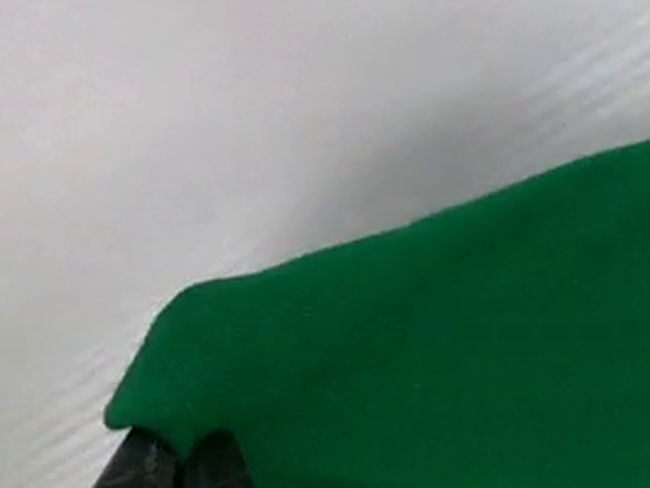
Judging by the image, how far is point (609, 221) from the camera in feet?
0.783

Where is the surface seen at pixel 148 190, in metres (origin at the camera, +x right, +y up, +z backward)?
(-0.048, 0.015, -0.261)

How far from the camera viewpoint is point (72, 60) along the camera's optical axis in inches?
10.31

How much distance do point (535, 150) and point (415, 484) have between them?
9.1 centimetres

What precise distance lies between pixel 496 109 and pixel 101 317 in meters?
0.119

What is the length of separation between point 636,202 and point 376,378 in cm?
7.5

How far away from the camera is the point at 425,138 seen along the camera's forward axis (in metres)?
0.257

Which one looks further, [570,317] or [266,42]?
[266,42]

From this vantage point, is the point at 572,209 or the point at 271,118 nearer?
the point at 572,209

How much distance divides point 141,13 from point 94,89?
0.024m

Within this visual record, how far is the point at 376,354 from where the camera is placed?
0.232 meters

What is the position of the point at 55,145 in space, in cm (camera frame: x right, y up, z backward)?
(-7.5, 2.7, -26.3)

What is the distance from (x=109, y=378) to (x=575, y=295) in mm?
126

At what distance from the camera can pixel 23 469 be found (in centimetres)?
26.6

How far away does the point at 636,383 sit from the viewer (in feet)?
0.778

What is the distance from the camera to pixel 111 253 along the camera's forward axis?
0.263 metres

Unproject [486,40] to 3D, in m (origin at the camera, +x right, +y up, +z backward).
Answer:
(0.041, 0.052, -0.256)

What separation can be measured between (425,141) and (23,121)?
0.110 metres

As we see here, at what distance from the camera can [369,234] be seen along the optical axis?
25.9 centimetres

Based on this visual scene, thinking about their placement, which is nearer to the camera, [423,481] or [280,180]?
[423,481]

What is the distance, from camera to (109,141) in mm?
262
